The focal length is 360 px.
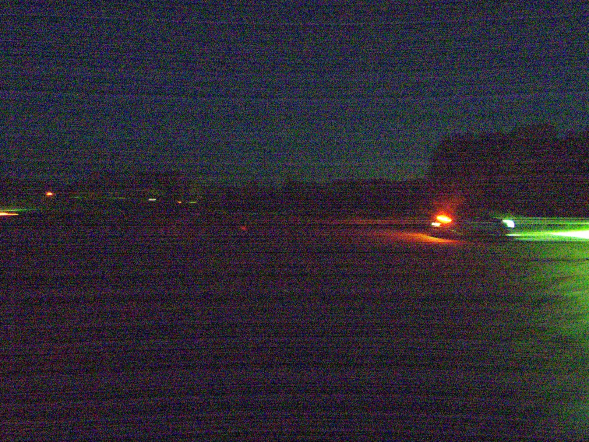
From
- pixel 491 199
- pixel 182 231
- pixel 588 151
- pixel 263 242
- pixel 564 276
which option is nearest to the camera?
pixel 564 276

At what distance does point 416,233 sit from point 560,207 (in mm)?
36368

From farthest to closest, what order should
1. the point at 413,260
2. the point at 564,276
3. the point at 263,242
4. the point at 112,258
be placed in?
the point at 263,242 > the point at 112,258 > the point at 413,260 > the point at 564,276

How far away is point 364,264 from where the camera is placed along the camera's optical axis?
11.0 metres

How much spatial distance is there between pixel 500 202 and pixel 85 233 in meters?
51.3

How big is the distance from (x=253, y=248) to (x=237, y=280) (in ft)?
21.0

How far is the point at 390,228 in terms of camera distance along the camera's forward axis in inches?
1047

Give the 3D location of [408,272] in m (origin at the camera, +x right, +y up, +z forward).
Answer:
(3.01, -1.32, 9.42)

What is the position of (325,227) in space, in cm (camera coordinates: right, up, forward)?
(232, -44, 2657)

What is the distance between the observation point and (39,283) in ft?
26.4

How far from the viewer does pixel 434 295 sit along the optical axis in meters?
6.70

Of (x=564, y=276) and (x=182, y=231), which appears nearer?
(x=564, y=276)

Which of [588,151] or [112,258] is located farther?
[588,151]

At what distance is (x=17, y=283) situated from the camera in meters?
8.03

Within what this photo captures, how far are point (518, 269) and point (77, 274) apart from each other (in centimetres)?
1168

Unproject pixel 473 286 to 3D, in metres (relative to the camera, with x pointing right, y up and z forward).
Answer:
(3.91, -1.37, 7.67)

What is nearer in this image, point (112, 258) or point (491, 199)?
point (112, 258)

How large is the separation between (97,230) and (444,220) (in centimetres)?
2229

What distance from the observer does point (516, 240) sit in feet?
60.7

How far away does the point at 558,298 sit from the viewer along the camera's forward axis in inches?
241

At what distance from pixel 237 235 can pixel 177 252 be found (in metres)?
7.41

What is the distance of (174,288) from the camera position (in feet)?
24.7

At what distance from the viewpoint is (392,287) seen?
23.8 feet
